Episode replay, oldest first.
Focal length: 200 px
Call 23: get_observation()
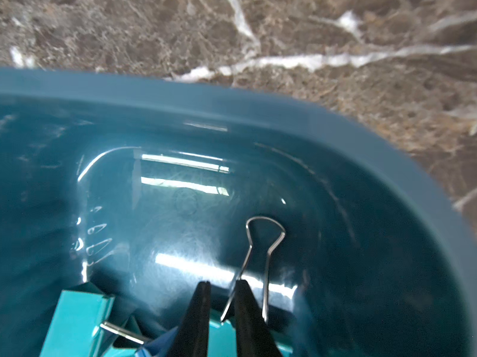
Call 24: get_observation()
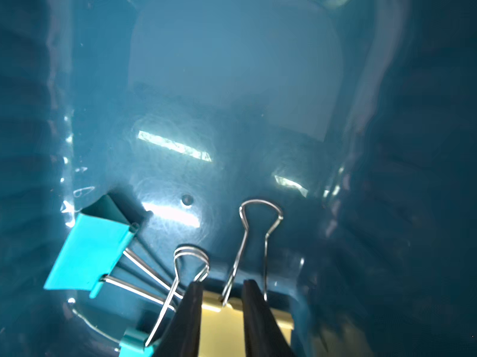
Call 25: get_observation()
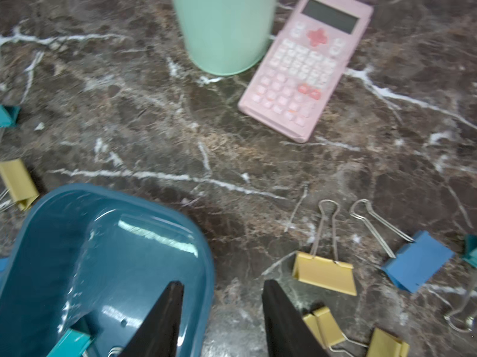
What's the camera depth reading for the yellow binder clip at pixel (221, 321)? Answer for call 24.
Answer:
0.10 m
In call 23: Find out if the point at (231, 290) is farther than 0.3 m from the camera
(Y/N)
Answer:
N
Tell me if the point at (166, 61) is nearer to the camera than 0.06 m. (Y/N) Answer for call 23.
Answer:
N
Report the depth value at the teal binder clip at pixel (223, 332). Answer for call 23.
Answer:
0.10 m
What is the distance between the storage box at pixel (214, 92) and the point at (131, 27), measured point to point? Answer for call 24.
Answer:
0.04 m
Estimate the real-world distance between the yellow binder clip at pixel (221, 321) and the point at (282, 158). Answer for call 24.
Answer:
0.08 m
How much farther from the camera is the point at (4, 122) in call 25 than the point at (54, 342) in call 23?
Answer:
0.12 m
